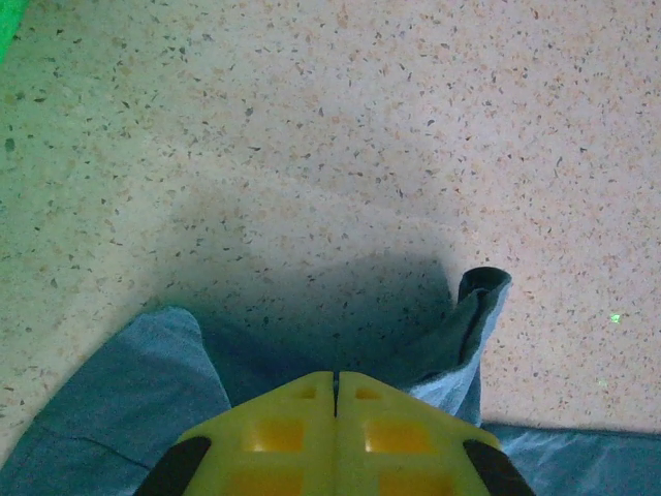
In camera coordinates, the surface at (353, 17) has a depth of 7.5 in.
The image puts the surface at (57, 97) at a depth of 6.3 in.
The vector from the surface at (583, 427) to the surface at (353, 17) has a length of 10.8 in.
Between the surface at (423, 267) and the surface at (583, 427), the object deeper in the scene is the surface at (583, 427).
